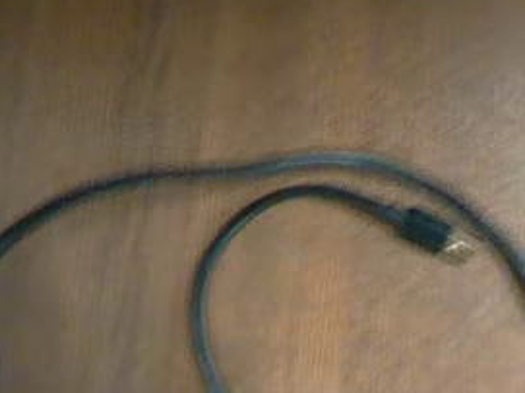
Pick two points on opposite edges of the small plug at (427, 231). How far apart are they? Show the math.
True size ≈ 3.3 cm
Opposite edges: (403, 218), (471, 255)
Apparent size = √((471 − 403)² + (255 − 218)²) = 77 px
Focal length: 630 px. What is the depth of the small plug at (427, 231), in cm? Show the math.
Depth = focal length × true size / apparent size = 630 × 3.3 / 77 = 27.0 cm
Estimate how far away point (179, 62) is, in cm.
31.9
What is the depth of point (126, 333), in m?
0.305
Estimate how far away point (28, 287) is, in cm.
32.3
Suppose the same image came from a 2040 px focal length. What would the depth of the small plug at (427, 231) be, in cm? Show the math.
Depth = focal length × true size / apparent size = 2040 × 3.3 / 77 = 87.4 cm
